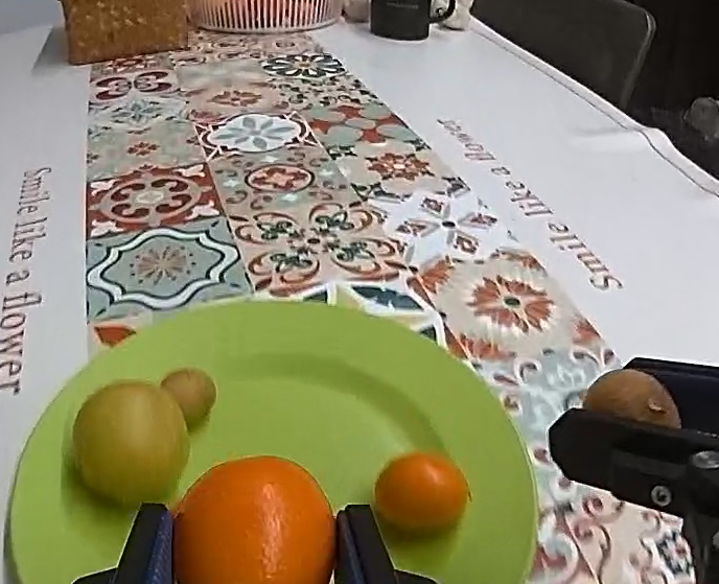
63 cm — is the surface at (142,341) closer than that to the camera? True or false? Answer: true
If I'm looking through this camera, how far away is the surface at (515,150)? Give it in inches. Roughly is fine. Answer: 22 in
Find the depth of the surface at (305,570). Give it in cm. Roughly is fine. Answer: 10 cm
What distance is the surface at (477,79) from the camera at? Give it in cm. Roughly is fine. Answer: 72 cm
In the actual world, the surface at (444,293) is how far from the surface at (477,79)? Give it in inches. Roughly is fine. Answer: 17 in
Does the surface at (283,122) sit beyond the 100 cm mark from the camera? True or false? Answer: false
